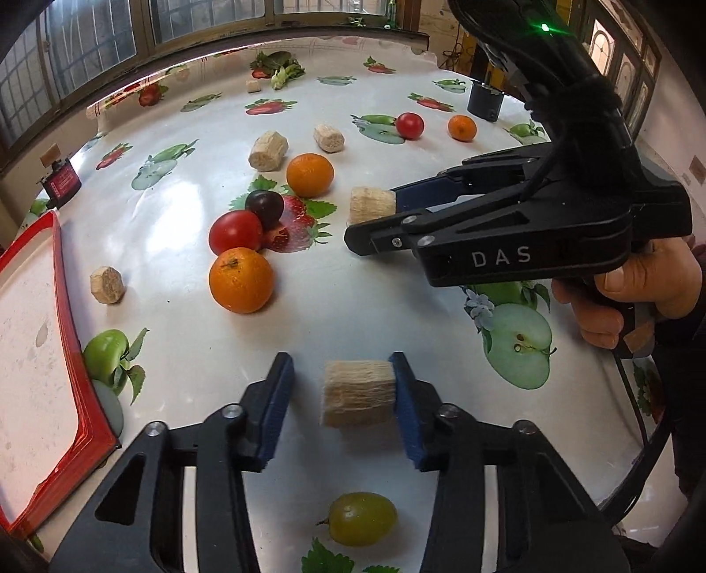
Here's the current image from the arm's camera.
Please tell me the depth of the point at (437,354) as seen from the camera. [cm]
Looks like 13.4 cm.
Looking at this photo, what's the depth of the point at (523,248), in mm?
Approximately 70 mm.
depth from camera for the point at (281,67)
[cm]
I'd estimate 40.2 cm.
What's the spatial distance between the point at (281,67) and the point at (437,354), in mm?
575 mm
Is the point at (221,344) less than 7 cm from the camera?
No.
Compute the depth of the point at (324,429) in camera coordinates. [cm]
Around 11.3 cm.
